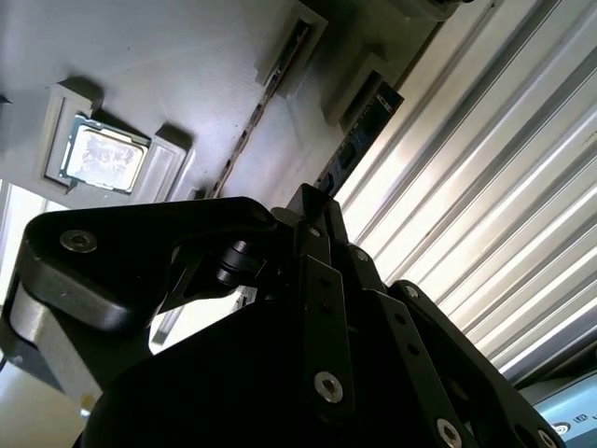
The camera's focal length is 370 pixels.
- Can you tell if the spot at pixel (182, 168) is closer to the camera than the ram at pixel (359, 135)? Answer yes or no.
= No.
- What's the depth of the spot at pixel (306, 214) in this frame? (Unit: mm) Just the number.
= 134
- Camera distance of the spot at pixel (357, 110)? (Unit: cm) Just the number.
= 17.4
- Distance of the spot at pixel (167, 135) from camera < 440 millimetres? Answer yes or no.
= Yes.
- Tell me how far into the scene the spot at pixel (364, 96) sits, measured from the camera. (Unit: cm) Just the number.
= 17.1
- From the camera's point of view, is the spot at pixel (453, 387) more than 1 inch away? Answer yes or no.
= Yes.
